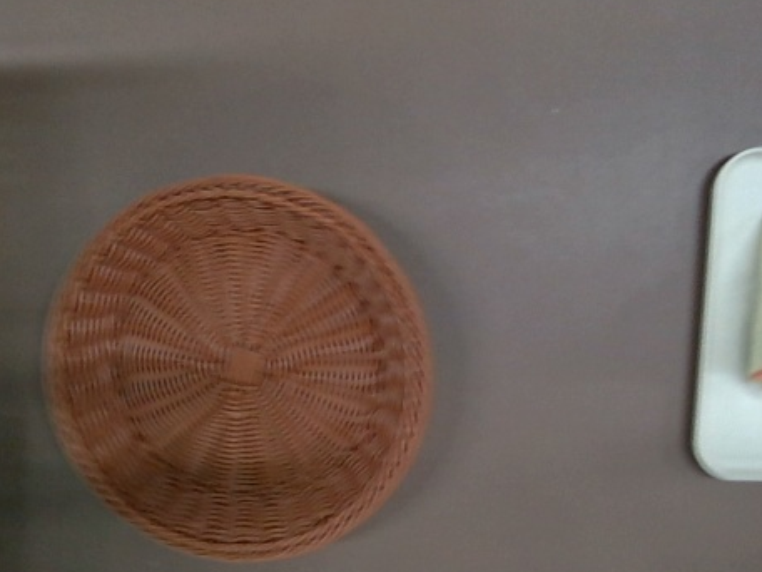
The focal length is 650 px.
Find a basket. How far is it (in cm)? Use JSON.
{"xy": [239, 347], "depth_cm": 51.9}
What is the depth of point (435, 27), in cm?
50.5
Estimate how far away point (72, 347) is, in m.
0.497
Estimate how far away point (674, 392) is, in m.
0.531
